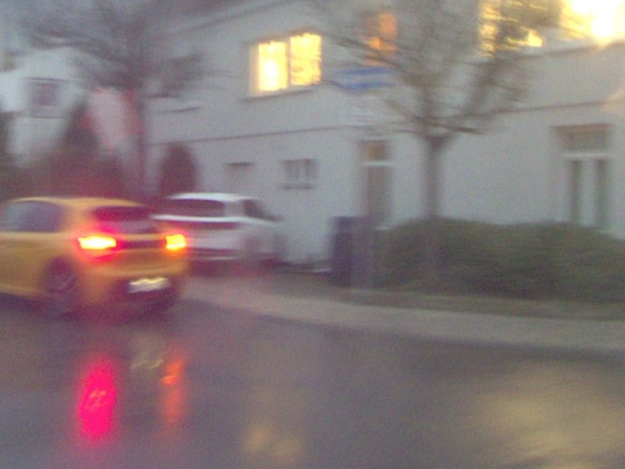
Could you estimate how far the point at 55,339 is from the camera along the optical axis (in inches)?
324

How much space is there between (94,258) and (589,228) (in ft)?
24.6

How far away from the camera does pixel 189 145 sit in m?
23.0

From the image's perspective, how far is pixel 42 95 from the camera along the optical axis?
17.5m

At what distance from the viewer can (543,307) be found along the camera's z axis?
40.5 feet

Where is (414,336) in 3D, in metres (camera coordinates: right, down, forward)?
(1.12, 1.11, 10.11)

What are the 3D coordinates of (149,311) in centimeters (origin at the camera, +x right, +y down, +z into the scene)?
(-196, 90, 1003)

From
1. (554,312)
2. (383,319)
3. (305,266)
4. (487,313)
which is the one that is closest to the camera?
(383,319)

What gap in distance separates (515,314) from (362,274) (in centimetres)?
389

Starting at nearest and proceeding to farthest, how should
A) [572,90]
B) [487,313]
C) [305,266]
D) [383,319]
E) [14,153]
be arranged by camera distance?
[383,319], [487,313], [572,90], [305,266], [14,153]

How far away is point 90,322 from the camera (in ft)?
30.4

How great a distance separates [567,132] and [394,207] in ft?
12.2

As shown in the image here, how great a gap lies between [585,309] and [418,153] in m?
5.61

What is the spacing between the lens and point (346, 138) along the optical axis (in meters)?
18.7

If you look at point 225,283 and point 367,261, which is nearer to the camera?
point 225,283

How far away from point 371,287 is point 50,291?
572 centimetres

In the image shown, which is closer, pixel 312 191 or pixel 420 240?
pixel 420 240

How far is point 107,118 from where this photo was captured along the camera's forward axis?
2396cm

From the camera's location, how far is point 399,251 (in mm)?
13680

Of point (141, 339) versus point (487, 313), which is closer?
point (141, 339)

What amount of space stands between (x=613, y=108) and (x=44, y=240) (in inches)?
362

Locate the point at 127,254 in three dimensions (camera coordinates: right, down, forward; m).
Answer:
(-2.14, 0.23, 9.64)

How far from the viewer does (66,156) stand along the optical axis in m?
17.8
